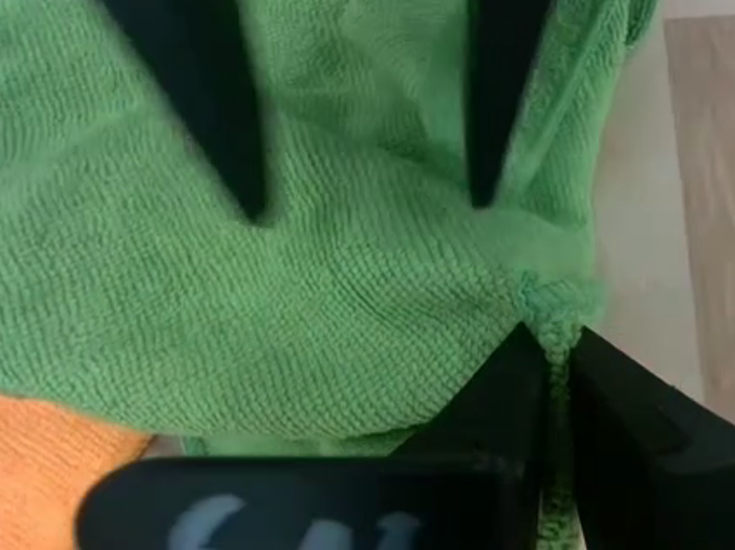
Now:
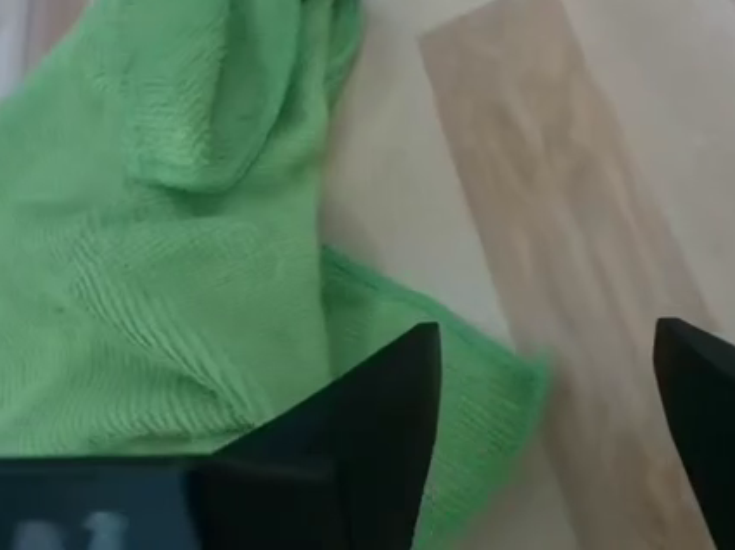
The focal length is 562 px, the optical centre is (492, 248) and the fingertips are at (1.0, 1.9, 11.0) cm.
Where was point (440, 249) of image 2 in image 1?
[650, 265]
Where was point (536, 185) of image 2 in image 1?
out of view
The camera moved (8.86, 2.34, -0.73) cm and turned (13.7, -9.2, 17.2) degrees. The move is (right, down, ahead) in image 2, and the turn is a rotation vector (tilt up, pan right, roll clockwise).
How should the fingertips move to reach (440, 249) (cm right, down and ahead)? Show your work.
Match in image 1: (650, 265)
Lens distortion: small
With the camera's turn undone = (650, 265) rotated by (-13.7, 9.2, -17.2) degrees = (777, 339)
Disparity in x = 777 - 440 = 337 px
Pixels from centre = 777 - 492 = 285 px
Depth = (focal length * move right - pixels from centre * move ahead) / disparity = (562 * 8.86 - 285 * (-0.73)) / 337 = (4979.32 - (-208.05)) / 337 = 5187.37 / 337 = 15.4 cm
Right of the camera = (x - centre x) * depth / focal length = (440 - 492) * 15.4 / 562 = -1.4 cm
Down from the camera = (y - centre y) * depth / focal length = (249 - 248) * 15.4 / 562 = 0.0 cm
From the fingertips = (right, down, depth) - fingertips = (-1.4, 0.0, 15.4) - (1.0, 1.9, 11.0) = (-2.4, -1.9, 4.4) cm
Between the fingers? no
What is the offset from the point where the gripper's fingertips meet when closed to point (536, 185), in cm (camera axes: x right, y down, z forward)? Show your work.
Match in image 1: out of view, so can't triangulate
Depth: about 15.3 cm
Right of the camera = (x - centre x) * depth / focal length = (536 - 492) * 15.3 / 562 = 1.2 cm
Down from the camera = (y - centre y) * depth / focal length = (185 - 248) * 15.3 / 562 = -1.7 cm
From the fingertips = (right, down, depth) - fingertips = (1.2, -1.7, 15.3) - (1.0, 1.9, 11.0) = (0.2, -3.6, 4.3) cm
Between the fingers? no
